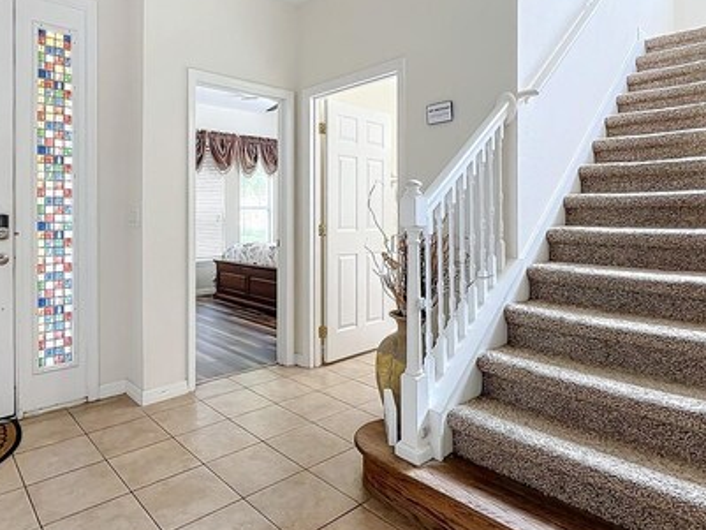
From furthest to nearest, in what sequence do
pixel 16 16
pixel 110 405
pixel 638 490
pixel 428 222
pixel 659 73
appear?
pixel 659 73, pixel 110 405, pixel 16 16, pixel 428 222, pixel 638 490

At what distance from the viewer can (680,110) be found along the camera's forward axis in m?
3.04

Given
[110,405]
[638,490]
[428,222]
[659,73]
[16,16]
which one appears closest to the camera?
[638,490]

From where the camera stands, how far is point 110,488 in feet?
6.89

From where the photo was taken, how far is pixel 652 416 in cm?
186

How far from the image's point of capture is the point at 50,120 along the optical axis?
259 cm

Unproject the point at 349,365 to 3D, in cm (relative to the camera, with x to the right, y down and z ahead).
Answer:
(-5, 74, 385)

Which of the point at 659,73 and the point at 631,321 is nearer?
the point at 631,321

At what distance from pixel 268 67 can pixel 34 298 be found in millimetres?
2170

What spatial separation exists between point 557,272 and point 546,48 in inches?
48.7

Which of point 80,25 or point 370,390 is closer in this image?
point 80,25

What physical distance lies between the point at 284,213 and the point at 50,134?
167cm

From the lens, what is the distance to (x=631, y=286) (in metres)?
2.28

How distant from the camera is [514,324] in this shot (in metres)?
2.43

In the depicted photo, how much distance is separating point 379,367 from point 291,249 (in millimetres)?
1548

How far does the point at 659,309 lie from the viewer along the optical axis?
2.24 metres

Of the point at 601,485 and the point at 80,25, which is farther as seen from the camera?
the point at 80,25

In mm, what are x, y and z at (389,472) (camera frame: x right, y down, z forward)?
(128, 805, 2068)

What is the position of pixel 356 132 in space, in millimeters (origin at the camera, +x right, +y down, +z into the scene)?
(12, -1090, 3927)

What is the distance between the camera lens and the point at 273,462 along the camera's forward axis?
94.3 inches

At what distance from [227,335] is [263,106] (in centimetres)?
409

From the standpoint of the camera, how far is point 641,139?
297 cm

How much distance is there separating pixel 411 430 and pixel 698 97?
2.72m
